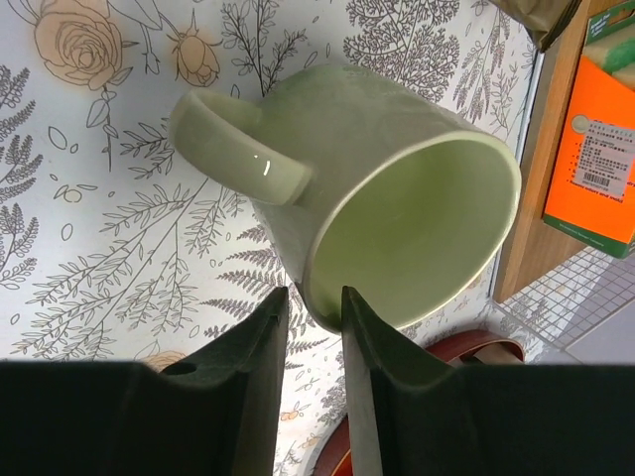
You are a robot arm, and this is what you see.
### If the camera turned away from the brown bag @ (546, 19) by mistake, from which edge of the view would the brown bag @ (546, 19) leave, left or right?
Right.

### To retreat from the brown bag @ (546, 19), should a gripper at the image's centre head right or left in the picture?
Left.

